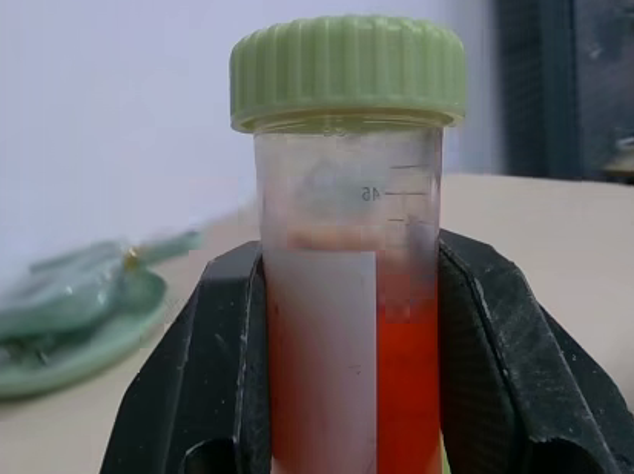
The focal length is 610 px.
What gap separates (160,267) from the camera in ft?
2.044

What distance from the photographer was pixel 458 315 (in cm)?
7.8

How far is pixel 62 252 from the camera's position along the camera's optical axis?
2.055 ft

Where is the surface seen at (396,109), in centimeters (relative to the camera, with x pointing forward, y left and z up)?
(7.6, -1.0, 1.6)

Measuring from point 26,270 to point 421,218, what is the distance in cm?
60.0

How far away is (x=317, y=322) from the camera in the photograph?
0.261 feet

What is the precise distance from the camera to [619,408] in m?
0.063

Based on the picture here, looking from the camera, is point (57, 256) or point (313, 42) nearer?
point (313, 42)

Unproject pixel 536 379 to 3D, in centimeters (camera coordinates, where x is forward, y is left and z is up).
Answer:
(6.4, -2.2, -1.5)

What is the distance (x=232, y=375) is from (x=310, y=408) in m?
0.020

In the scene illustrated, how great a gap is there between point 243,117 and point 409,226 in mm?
27

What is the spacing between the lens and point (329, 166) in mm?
78

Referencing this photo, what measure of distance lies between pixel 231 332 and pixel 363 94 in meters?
0.032

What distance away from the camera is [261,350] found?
0.080 meters

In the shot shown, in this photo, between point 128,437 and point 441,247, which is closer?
point 128,437

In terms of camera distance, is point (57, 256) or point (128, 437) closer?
point (128, 437)

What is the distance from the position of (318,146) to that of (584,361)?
0.130ft

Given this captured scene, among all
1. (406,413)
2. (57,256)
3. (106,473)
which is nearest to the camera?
(106,473)

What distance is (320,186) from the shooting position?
79 mm

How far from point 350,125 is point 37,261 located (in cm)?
60.8

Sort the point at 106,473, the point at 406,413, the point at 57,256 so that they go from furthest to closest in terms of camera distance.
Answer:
the point at 57,256 → the point at 406,413 → the point at 106,473

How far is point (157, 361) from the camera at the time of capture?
68 millimetres

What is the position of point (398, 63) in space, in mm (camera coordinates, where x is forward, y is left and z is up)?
(74, -10, 21)
